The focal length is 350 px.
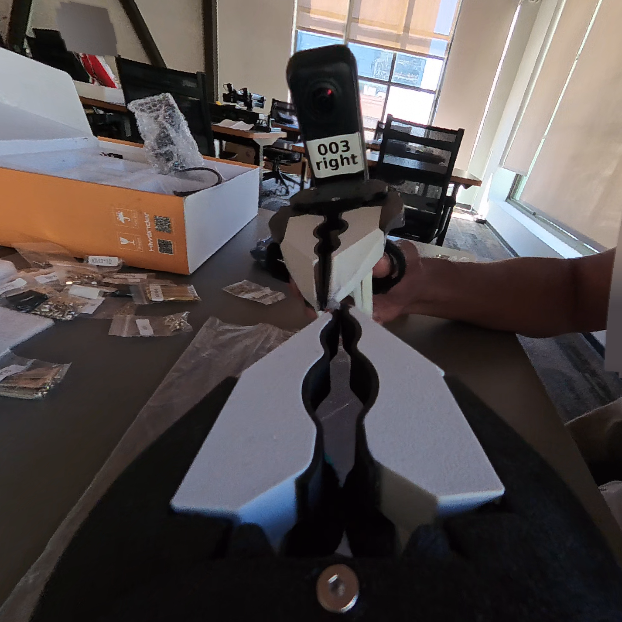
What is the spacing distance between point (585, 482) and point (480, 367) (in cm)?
13.3

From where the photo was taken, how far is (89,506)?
18.2cm

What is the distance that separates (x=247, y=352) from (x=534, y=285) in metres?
0.305

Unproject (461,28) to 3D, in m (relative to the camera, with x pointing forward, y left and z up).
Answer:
(5.143, -2.145, 3.928)

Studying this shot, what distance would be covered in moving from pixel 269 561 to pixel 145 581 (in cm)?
2.0

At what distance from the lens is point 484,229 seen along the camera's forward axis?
15.270 ft

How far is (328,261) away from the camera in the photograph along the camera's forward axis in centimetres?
17.9

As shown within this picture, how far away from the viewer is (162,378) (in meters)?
0.272

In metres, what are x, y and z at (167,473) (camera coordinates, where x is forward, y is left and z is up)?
(0.070, 0.028, -0.033)

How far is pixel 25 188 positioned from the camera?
1.323 ft

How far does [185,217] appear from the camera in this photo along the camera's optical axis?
0.398 m

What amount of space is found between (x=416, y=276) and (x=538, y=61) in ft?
18.819

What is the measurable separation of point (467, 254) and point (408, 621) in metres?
0.747

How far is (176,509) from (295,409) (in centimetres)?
3.2

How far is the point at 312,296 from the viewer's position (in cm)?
16.7

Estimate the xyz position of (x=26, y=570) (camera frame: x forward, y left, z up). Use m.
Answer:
(0.155, 0.122, -0.113)

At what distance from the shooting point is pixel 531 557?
50 mm

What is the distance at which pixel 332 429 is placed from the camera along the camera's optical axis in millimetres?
242
